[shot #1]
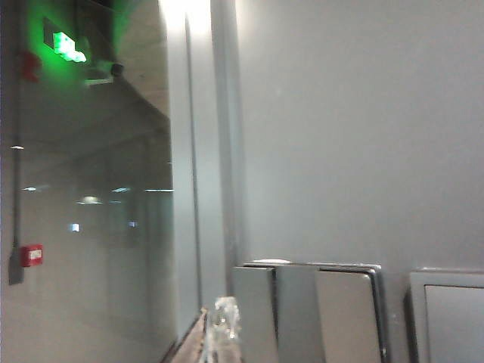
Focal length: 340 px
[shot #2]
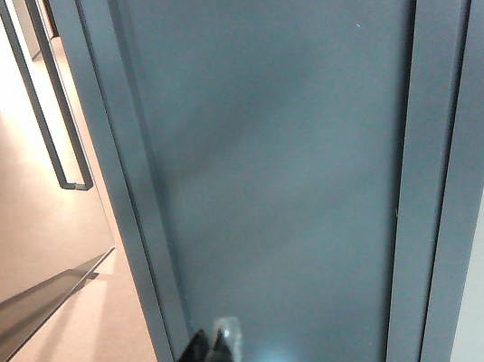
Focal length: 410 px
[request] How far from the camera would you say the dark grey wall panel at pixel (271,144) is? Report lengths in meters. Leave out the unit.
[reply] 0.32
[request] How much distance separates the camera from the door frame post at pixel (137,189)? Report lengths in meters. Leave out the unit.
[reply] 0.38
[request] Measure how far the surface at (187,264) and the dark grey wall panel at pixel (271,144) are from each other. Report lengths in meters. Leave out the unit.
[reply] 0.16
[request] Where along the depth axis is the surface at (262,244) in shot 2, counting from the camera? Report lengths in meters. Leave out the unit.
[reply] 0.37
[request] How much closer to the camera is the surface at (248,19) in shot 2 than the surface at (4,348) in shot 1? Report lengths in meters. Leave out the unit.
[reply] 1.08
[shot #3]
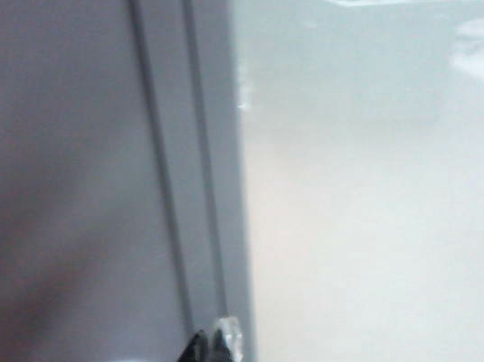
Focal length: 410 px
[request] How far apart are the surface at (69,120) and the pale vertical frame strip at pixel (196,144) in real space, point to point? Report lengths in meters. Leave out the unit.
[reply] 0.08
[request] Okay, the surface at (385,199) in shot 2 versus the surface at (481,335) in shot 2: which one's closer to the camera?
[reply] surface at (385,199) in shot 2
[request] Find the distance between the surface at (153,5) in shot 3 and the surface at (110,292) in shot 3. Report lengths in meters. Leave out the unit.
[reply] 0.23
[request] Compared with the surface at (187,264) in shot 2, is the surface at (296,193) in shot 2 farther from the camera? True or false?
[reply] False.
